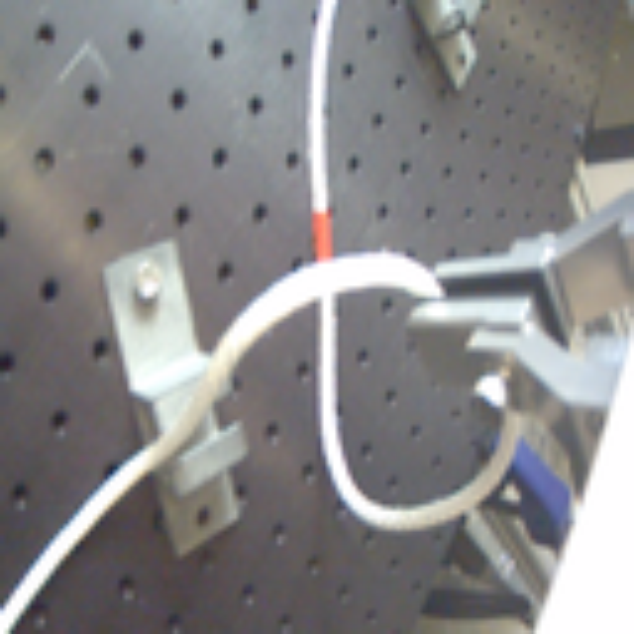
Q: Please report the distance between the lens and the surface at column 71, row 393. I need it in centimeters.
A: I'd estimate 17 centimeters.
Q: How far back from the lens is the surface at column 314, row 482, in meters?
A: 0.23 meters, roughly.
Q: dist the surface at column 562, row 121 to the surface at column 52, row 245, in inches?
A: They're about 14 inches apart.
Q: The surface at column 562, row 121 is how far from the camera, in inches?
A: I'd estimate 14 inches.
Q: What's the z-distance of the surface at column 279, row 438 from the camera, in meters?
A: About 0.22 meters from the camera.
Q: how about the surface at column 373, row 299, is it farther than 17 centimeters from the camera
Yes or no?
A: yes
